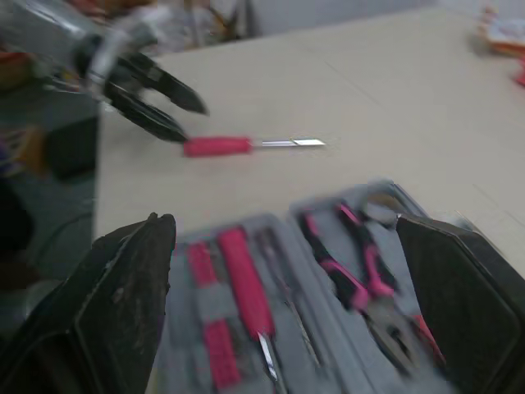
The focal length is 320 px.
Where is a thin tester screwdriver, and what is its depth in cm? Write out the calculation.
Position in the image: (248, 291)
Endpoints: (240, 316), (269, 308)
Apparent span = √((269 − 240)² + (316 − 308)²) = 30 px
Real span ≈ 2.2 cm
Distance = focal length × real span / apparent span = 320 × 2.2 / 30 = 23.5 cm
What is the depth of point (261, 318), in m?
0.229
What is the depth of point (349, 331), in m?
0.225
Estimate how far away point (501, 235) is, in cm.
30.0
